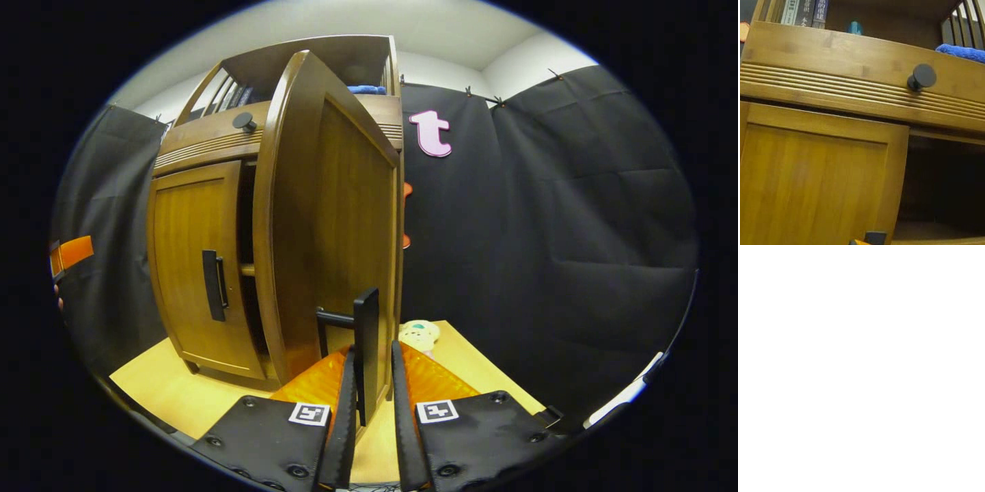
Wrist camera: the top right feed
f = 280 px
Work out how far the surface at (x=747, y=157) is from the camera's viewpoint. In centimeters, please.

32.3cm

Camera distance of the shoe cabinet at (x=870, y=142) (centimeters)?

35.8cm

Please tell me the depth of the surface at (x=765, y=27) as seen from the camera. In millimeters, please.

348mm

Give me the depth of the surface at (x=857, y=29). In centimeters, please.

66.7cm

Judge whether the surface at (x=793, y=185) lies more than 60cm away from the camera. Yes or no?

No

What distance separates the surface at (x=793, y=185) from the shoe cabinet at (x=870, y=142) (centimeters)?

11.8cm

